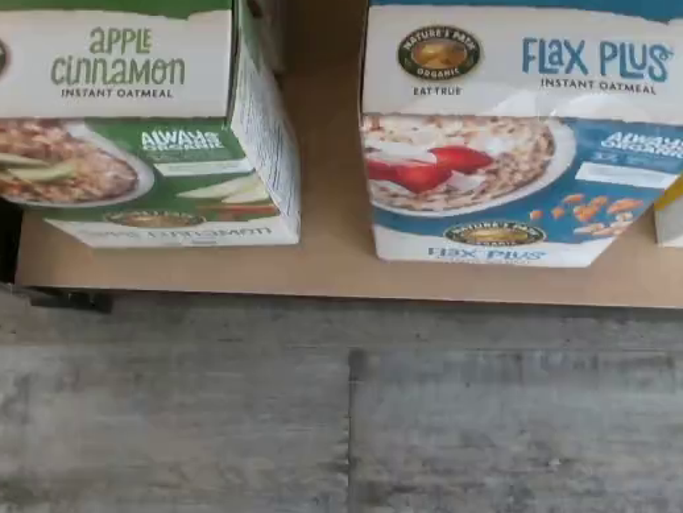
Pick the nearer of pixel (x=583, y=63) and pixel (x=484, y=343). pixel (x=583, y=63)
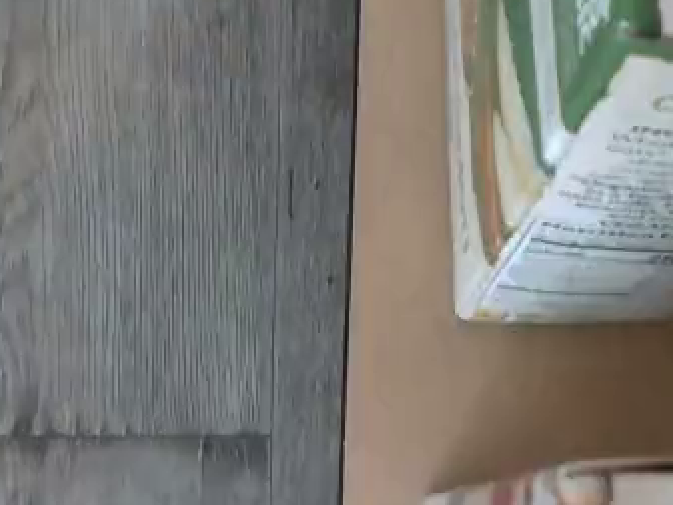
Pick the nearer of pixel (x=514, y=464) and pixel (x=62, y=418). pixel (x=514, y=464)
